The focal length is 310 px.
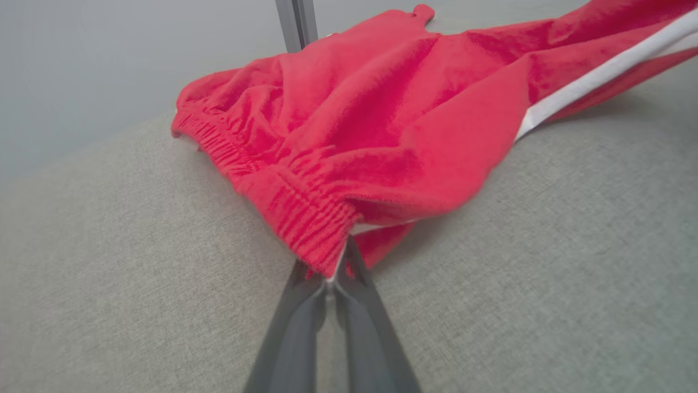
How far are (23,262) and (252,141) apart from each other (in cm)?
16.6

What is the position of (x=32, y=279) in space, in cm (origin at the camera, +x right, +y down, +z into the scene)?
(-18.3, 4.8, 16.4)

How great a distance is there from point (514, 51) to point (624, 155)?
0.305 ft

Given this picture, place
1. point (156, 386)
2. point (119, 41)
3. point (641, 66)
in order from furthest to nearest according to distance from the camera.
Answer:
point (119, 41), point (641, 66), point (156, 386)

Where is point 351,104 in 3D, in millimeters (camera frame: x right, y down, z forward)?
(1, -48, 162)

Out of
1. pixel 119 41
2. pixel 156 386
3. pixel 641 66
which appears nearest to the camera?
pixel 156 386

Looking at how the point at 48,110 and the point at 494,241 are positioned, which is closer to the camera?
the point at 494,241

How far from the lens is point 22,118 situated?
40.7cm

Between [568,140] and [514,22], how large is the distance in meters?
0.184

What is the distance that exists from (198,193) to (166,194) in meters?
0.023

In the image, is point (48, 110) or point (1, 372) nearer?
point (1, 372)

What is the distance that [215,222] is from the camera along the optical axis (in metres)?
0.173

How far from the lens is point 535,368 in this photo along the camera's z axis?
0.387ft

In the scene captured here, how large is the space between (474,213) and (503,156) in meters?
0.035

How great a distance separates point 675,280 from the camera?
0.134 metres

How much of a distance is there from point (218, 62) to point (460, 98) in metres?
0.473

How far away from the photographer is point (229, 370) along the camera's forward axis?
124 millimetres

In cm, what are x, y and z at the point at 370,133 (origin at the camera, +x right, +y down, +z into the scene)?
(1.1, -3.4, 16.9)

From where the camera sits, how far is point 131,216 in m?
0.185

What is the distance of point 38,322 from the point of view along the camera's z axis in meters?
0.145

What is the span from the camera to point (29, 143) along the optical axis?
431mm

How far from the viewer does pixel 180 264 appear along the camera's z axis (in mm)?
157

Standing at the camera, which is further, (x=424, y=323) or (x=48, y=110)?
(x=48, y=110)
